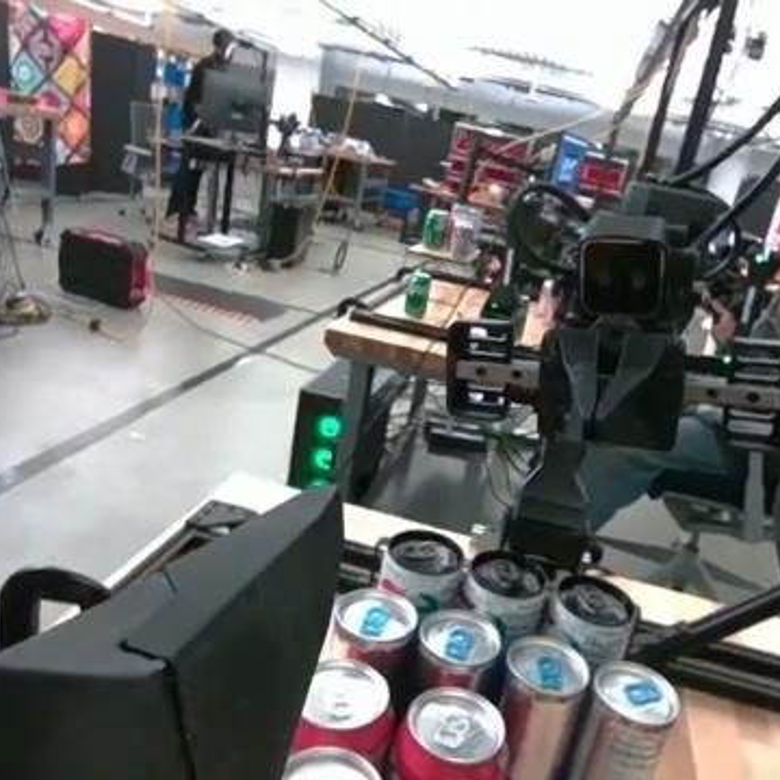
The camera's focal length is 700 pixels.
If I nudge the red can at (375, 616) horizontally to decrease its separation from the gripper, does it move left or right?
right

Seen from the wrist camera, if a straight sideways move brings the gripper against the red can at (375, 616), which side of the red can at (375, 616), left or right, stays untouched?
left

